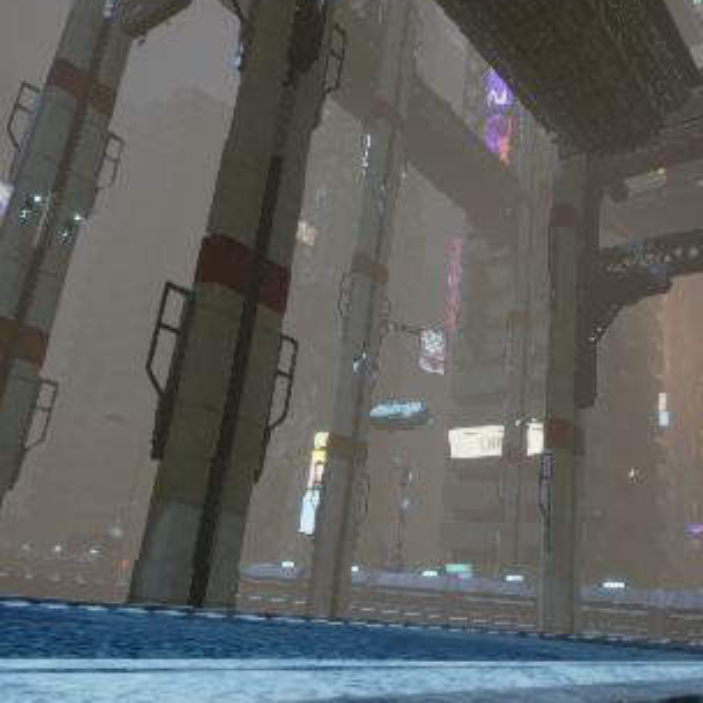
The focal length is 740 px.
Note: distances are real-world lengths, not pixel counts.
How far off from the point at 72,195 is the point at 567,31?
16.3 meters

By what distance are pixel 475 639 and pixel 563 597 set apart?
68.4ft

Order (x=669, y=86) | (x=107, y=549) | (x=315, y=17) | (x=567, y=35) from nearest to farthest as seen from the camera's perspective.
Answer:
(x=315, y=17) < (x=567, y=35) < (x=669, y=86) < (x=107, y=549)

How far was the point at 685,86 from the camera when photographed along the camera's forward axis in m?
23.9

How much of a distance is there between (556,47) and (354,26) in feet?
72.5

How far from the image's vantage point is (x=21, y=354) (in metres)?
23.2

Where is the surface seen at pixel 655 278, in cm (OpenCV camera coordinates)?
(1143, -274, 2660)

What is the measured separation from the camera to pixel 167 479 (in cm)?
1427

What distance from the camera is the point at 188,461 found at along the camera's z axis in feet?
47.6

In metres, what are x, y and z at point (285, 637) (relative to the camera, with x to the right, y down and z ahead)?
(-0.32, 1.45, 3.86)

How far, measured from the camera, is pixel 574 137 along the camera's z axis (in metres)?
25.1

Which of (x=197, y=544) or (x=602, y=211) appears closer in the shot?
(x=197, y=544)

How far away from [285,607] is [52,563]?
30197mm

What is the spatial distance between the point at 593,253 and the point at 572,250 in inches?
34.8

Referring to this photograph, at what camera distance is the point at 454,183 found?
52859 millimetres

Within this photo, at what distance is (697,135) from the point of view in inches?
1216

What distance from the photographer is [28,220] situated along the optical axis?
2390 centimetres

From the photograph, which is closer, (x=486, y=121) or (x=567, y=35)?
(x=567, y=35)

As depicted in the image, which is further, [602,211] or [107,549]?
[107,549]

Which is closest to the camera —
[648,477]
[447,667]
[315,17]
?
[447,667]

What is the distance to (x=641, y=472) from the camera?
5882cm

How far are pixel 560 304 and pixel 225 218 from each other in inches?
635

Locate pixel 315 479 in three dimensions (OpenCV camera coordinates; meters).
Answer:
(-1.40, 5.50, 32.32)
